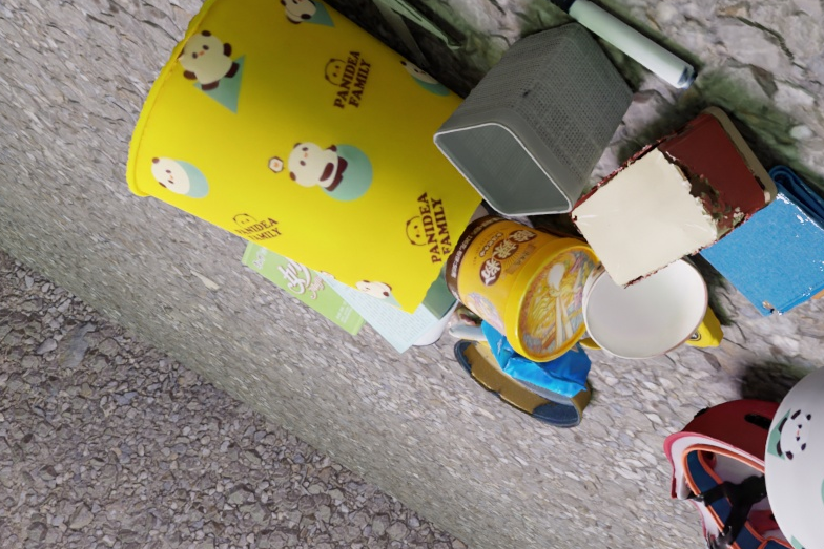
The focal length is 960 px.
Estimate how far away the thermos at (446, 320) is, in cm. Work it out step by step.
Opposite edges: (488, 211), (426, 346)
True span across the line of sight ≈ 16.0 cm
Span in pixels = sqrt((488 - 426)^2 + (346 - 211)^2) = 149 px
Depth = focal length * true span / span in pixels = 960 * 16.0 / 149 = 103.1 cm
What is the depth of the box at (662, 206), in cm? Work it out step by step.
Opposite edges: (594, 252), (751, 149)
True span across the line of sight ≈ 14.4 cm
Span in pixels = sqrt((751 - 594)^2 + (252 - 149)^2) = 188 px
Depth = focal length * true span / span in pixels = 960 * 14.4 / 188 = 73.5 cm
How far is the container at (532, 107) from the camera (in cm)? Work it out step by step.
Opposite edges: (604, 49), (479, 194)
True span across the line of sight ≈ 14.1 cm
Span in pixels = sqrt((604 - 479)^2 + (194 - 49)^2) = 191 px
Depth = focal length * true span / span in pixels = 960 * 14.1 / 191 = 70.9 cm
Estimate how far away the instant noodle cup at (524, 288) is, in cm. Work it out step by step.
Opposite edges: (445, 270), (583, 310)
True span across the line of sight ≈ 13.6 cm
Span in pixels = sqrt((583 - 445)^2 + (310 - 270)^2) = 144 px
Depth = focal length * true span / span in pixels = 960 * 13.6 / 144 = 90.7 cm
